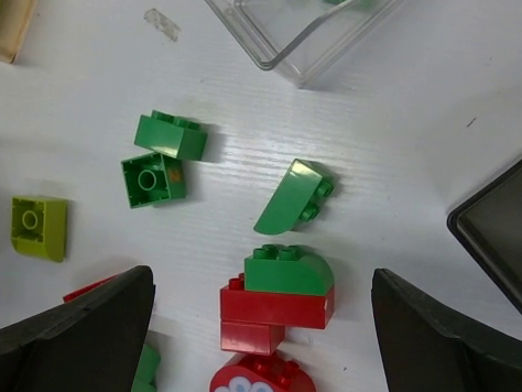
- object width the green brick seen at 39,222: 3.7 centimetres
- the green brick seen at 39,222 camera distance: 30.7 centimetres
